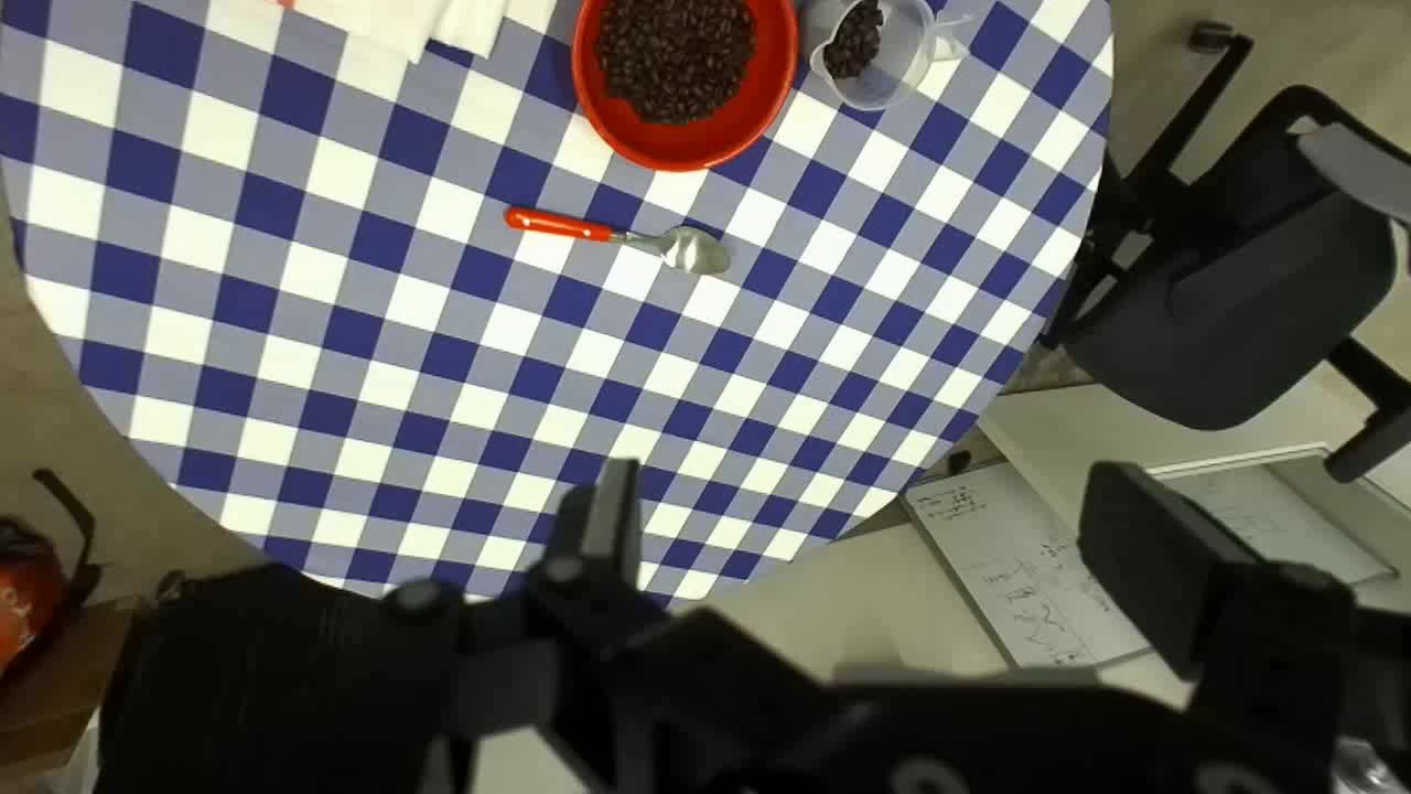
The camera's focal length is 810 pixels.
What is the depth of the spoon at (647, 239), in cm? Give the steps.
True size ≈ 17.9 cm
Edge pixels: (527, 208), (729, 260)
Size in the image = √((729 - 527)² + (260 - 208)²) = 209 px
Distance = focal length × true size / size in the image = 810 × 17.9 / 209 = 69.4 cm
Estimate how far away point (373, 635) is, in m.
0.102
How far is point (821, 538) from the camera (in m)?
0.979
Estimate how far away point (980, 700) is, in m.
0.094
